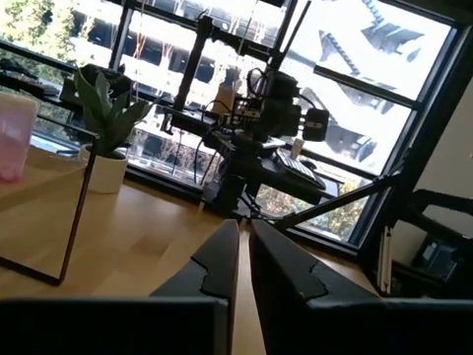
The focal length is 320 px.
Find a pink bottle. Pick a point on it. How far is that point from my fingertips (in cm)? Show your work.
Where the fingertips would meet: pixel (245, 236), depth ≈ 11.0 cm
Pink bottle: pixel (14, 107), depth ≈ 22.2 cm
Forward = object depth − fingertip depth = 22.2 − 11.0 = 11.2 cm
Right of the fingertips ≈ -15.2 cm
Down from the fingertips ≈ -7.0 cm
Total distance = √(forward² + right² + down²) = √(11.2² + (-15.2)² + (-7.0)²) = 20.1 cm
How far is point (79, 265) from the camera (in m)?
0.406
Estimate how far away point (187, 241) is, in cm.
57.1
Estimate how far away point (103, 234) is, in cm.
49.6
